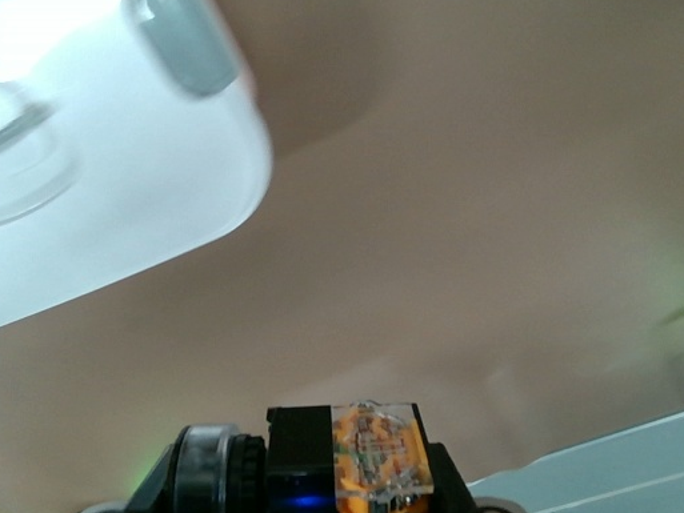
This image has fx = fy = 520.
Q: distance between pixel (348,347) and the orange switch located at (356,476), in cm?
50.8 centimeters.
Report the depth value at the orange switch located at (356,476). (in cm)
12.1 centimeters.
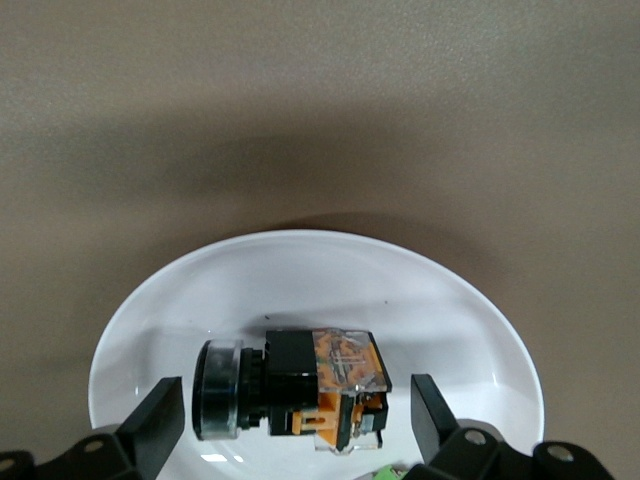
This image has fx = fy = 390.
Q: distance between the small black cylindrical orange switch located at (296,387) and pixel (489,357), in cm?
8.2 centimeters.
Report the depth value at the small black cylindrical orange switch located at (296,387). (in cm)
13.0 centimeters.
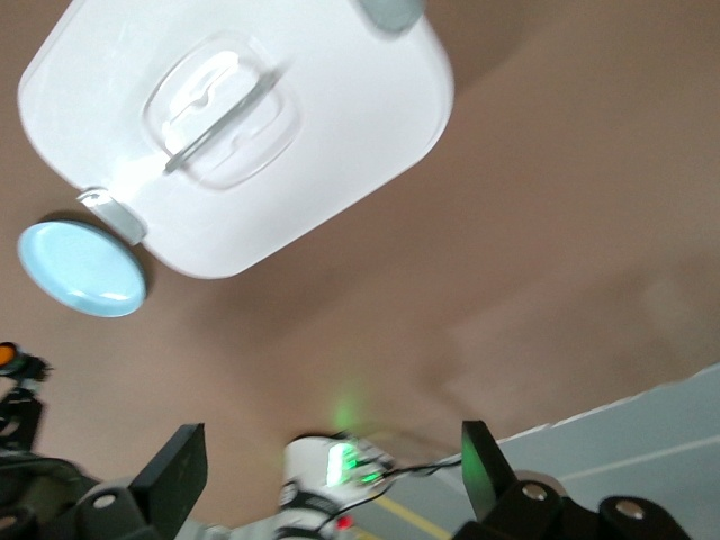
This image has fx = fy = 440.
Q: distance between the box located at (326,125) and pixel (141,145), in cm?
16.1 centimeters.
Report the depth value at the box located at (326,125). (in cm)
34.2 centimeters.
